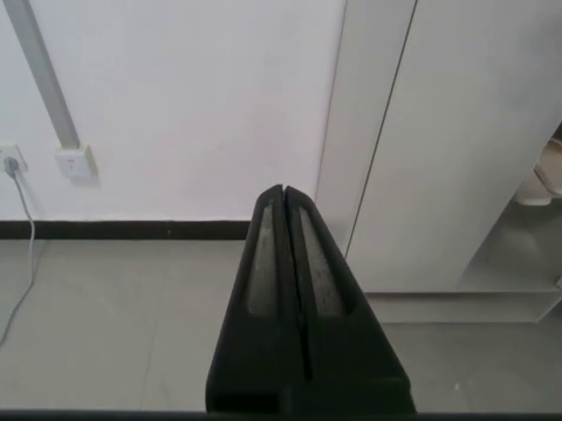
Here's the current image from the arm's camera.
Question: Given the surface at (214, 262) and the surface at (382, 34), return the one closer to the camera.
(A) the surface at (382, 34)
(B) the surface at (214, 262)
Answer: A

Question: What distance is the surface at (90, 160) from the camera at?
(A) 35.8cm
(B) 78.2cm
(C) 171.0cm
Answer: B

Question: Distance from the surface at (73, 380) to the surface at (72, 49)?
(A) 184.7cm
(B) 63.2cm
(C) 129.2cm
(D) 90.4cm
Answer: B

Question: Identify whichever of the surface at (72, 49) and the surface at (123, 252) lies farther from the camera.
(A) the surface at (123, 252)
(B) the surface at (72, 49)
Answer: A

